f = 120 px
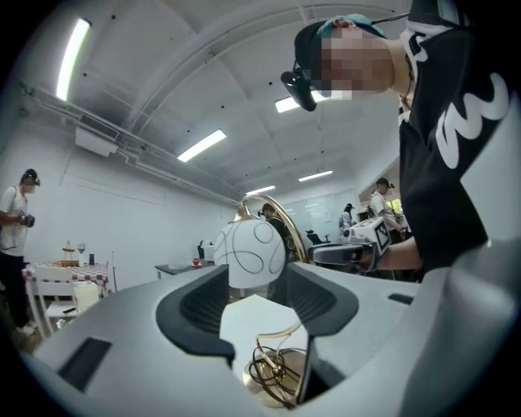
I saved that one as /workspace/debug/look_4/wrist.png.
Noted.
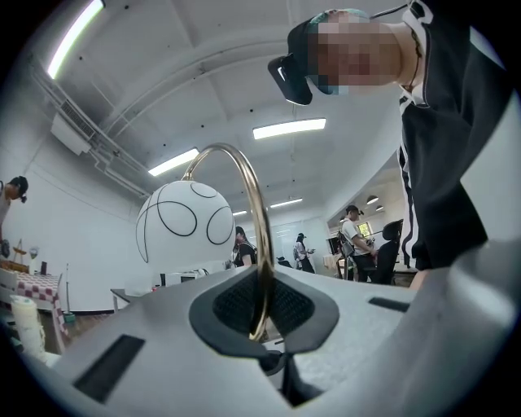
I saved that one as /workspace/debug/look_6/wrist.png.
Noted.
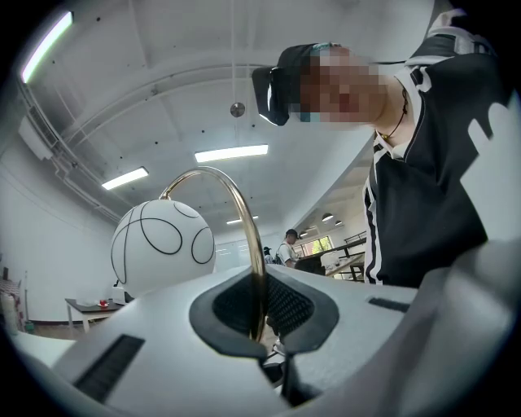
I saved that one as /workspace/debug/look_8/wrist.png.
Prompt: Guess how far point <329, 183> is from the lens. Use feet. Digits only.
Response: 7.8

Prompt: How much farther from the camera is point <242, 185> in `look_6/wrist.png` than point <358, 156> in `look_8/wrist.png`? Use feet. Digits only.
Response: 9.3

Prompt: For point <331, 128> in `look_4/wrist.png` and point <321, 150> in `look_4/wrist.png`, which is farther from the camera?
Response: point <321, 150> in `look_4/wrist.png`

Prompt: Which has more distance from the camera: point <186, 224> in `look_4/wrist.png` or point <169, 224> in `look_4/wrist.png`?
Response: point <186, 224> in `look_4/wrist.png`

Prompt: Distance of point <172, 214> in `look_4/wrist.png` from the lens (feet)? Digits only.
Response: 10.0

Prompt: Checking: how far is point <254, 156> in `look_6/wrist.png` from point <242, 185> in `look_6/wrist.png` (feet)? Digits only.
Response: 4.6

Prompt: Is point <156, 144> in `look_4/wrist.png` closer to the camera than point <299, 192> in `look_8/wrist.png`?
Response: yes

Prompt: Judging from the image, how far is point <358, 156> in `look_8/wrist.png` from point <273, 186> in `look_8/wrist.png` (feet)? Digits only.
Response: 10.4

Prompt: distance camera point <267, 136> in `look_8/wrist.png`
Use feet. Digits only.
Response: 8.5

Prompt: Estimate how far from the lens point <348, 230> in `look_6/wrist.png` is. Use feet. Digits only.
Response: 5.0

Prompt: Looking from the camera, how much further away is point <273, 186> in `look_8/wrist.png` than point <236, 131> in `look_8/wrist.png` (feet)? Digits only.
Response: 7.7

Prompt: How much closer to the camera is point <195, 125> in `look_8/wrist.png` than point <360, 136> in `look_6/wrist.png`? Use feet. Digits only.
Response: 1.3

